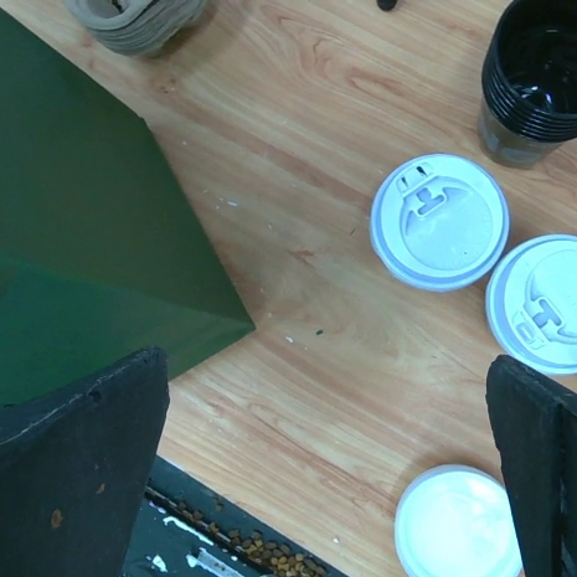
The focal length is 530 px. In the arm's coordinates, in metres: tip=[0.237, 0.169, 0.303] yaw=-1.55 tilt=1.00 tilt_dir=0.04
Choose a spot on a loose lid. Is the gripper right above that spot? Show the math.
Loose lid: pixel (457, 531)
Going straight down, the gripper lands at: (357, 359)
Error right in the image ≈ 0.073 m
Error up in the image ≈ -0.126 m
Image right, in the arm's axes = (cos(yaw), sin(yaw)) = (cos(-1.55), sin(-1.55)) = (0.021, -1.000)
Image up, in the arm's axes = (-sin(yaw), cos(yaw)) = (1.000, 0.021)
Move = error right · image right + error up · image up = 0.073 · (0.021, -1.000) + (-0.126) · (1.000, 0.021) = (-0.124, -0.076) m
Goal = tip + move = (0.237, 0.169) + (-0.124, -0.076) = (0.113, 0.093) m
Distance to move = √((-0.124)² + (-0.076)²) = 0.145 m
Lined up (within 0.02 m)? 0.145 ≥ 0.02, so no
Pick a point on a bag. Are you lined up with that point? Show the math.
Bag: pixel (62, 186)
Going straight down, the gripper lands at: (357, 359)
Error right in the image ≈ -0.116 m
Error up in the image ≈ 0.073 m
Image right, in the arm's axes = (cos(yaw), sin(yaw)) = (cos(-1.55), sin(-1.55)) = (0.021, -1.000)
Image up, in the arm's axes = (-sin(yaw), cos(yaw)) = (1.000, 0.021)
Move = error right · image right + error up · image up = -0.116 · (0.021, -1.000) + 0.073 · (1.000, 0.021) = (0.071, 0.118) m
Goal = tip + move = (0.237, 0.169) + (0.071, 0.118) = (0.308, 0.287) m
Distance to move = √(0.071² + 0.118²) = 0.138 m
Lined up (within 0.02 m)? 0.138 ≥ 0.02, so no
